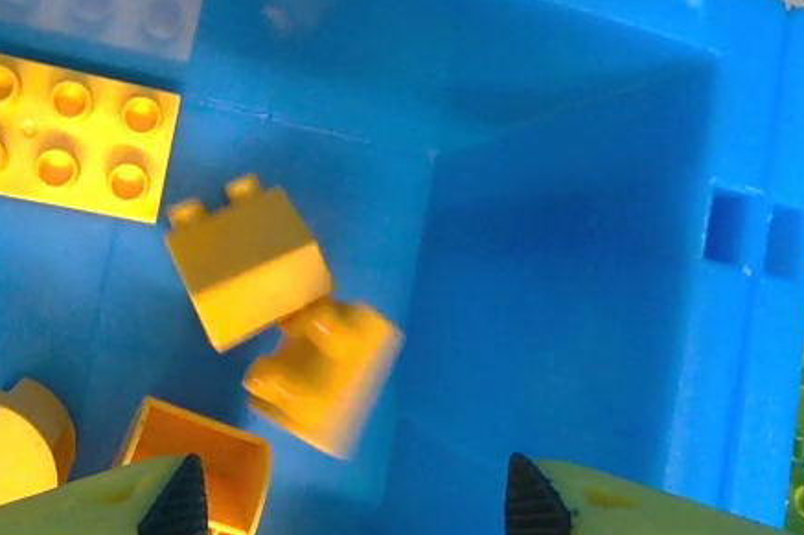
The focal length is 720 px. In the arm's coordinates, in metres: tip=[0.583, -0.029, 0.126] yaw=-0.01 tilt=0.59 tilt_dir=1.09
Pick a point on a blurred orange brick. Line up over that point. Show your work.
Blurred orange brick: pixel (321, 375)
Where the gripper would land: (274, 403)
Error right in the picture ≈ 0.010 m
Error up in the picture ≈ 0.005 m
Picture right, in the arm's axes = (cos(yaw), sin(yaw)) = (cos(-0.01), sin(-0.01)) = (1.000, -0.010)
Picture up, in the arm's axes = (-sin(yaw), cos(yaw)) = (0.010, 1.000)
Move = error right × picture right + error up × picture up = 0.010 × (1.000, -0.010) + 0.005 × (0.010, 1.000) = (0.010, 0.005) m
New position = tip + move = (0.583, -0.029) + (0.010, 0.005) = (0.593, -0.024) m
Length of the move = √(0.010² + 0.005²) = 0.011 m
Lined up before moving (within 0.02 m)? 0.011 < 0.02, so yes
